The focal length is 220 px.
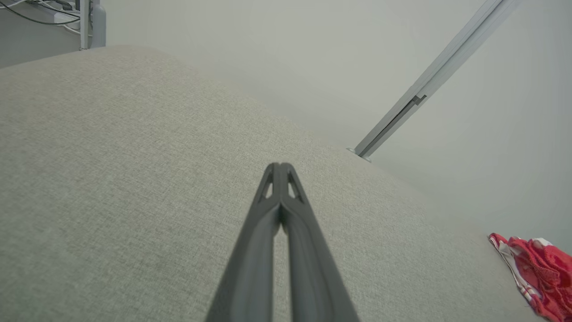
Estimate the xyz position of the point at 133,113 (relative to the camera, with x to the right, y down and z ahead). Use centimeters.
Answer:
(-17.8, -5.1, 25.4)

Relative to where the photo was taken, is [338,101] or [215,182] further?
[338,101]

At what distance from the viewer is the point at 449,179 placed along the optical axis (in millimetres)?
765

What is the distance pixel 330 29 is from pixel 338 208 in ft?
1.663

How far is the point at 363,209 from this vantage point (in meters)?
0.317

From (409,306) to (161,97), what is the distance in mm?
398

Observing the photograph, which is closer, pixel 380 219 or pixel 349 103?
pixel 380 219

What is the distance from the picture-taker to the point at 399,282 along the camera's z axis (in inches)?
9.84

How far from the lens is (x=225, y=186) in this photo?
0.236 m

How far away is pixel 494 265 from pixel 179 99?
2.016 ft

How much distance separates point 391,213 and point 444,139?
511mm

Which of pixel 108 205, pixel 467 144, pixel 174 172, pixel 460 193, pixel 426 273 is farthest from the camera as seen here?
pixel 460 193

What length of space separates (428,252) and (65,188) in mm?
425

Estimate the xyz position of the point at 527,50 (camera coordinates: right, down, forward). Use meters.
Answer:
(0.613, -0.269, 0.515)

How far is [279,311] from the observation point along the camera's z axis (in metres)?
0.175

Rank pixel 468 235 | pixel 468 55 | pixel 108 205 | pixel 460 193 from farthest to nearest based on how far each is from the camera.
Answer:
pixel 460 193
pixel 468 55
pixel 468 235
pixel 108 205

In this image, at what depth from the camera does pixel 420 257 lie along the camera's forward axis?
0.297 metres

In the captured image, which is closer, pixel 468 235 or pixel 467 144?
pixel 468 235

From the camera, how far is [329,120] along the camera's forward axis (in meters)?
0.731

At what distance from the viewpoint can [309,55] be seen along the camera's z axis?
2.072ft

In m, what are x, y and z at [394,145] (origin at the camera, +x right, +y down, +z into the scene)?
(0.371, -0.036, 0.741)

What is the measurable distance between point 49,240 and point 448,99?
2.721 feet

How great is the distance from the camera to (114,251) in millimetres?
155
